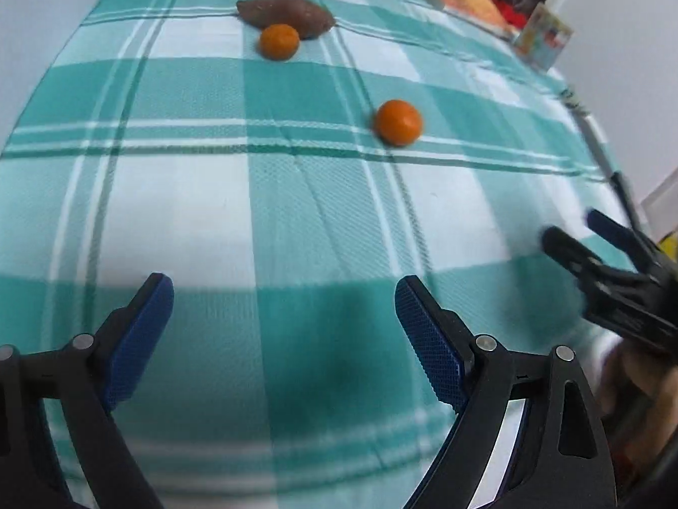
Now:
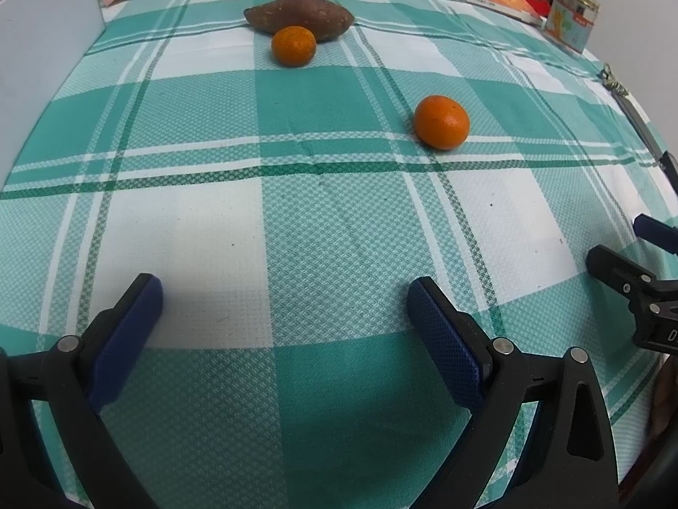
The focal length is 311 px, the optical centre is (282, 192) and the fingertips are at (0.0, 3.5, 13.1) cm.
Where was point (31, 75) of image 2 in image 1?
[36, 42]
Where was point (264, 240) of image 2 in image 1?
[249, 205]
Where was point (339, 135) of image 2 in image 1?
[312, 124]
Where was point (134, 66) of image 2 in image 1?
[132, 42]
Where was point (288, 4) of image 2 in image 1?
[279, 2]
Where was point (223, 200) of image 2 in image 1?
[215, 170]
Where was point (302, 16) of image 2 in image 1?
[289, 15]
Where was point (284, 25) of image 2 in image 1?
[273, 22]
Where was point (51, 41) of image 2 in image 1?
[55, 10]
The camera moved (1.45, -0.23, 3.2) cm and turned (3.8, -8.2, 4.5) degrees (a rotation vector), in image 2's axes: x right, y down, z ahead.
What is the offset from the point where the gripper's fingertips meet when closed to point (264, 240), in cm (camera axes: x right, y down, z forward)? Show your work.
Same point in image 1: (249, 205)
Lens distortion: small
With the camera's turn undone = (249, 205) rotated by (-3.8, 8.2, -4.5) degrees = (295, 226)
Parallax in x = 295 - 264 = 31 px
Pixels from centre = 295 - 282 = 13 px
Depth = (focal length * move right - pixels from centre * move ahead) / parallax = (311 * 1.45 - 13 * 3.2) / 31 = (450.95 - 41.6) / 31 = 409.35 / 31 = 13.2 cm
Right of the camera = (x - centre x) * depth / focal length = (264 - 282) * 13.2 / 311 = -0.8 cm
Down from the camera = (y - centre y) * depth / focal length = (240 - 192) * 13.2 / 311 = 2.0 cm
From the fingertips = (right, down, depth) - fingertips = (-0.8, 2.0, 13.2) - (0.0, 3.5, 13.1) = (-0.8, -1.5, 0.1) cm
Between the fingers? maybe
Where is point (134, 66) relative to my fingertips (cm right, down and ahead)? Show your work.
Same point in image 1: (132, 42)
Lens distortion: too large to triangulate
Depth ~ 21.8 cm
Right of the camera ~ -12.0 cm
Down from the camera ~ -10.2 cm
From the fingertips = (right, down, depth) - fingertips = (-12.0, -10.2, 21.8) - (0.0, 3.5, 13.1) = (-12.0, -13.7, 8.7) cm
Between the fingers? no
